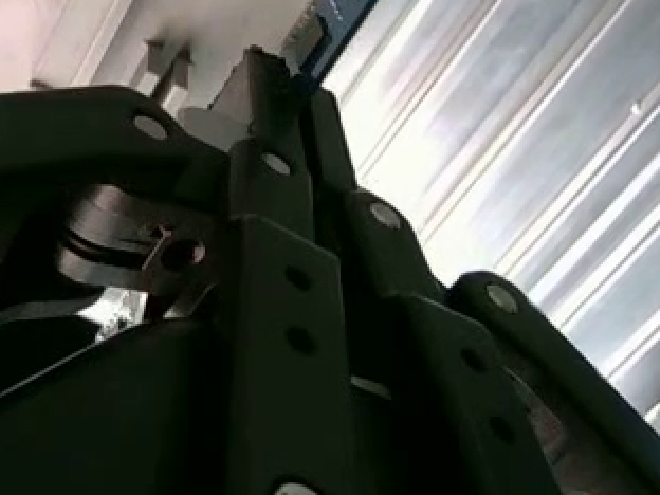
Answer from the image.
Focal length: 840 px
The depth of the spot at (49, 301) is 4.2in.
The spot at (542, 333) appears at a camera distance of 4.9in.
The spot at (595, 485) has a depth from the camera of 4.3in.
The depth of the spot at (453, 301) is 5.0in.
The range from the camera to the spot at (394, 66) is 11.8in.
